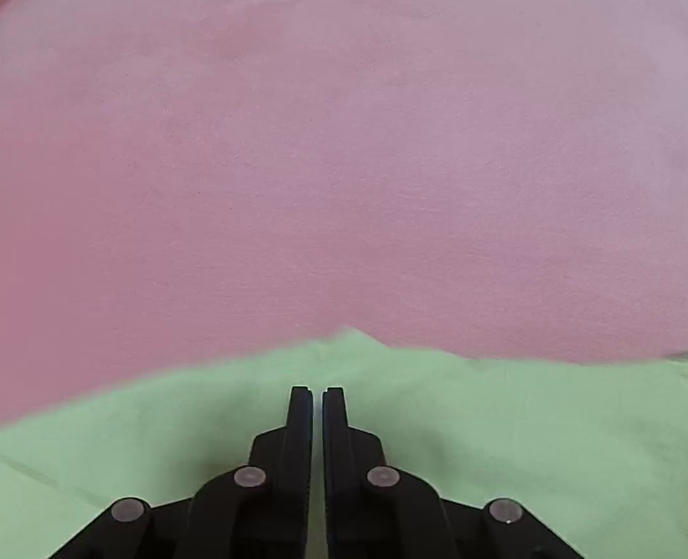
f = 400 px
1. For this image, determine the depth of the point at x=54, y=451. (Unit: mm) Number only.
102
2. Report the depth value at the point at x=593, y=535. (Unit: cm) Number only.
9.6
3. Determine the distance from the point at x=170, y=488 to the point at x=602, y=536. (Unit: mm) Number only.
147
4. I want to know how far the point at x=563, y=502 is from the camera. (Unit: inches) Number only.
3.8
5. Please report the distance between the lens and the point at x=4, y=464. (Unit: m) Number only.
0.094
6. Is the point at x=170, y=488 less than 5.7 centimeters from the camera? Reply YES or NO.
NO.
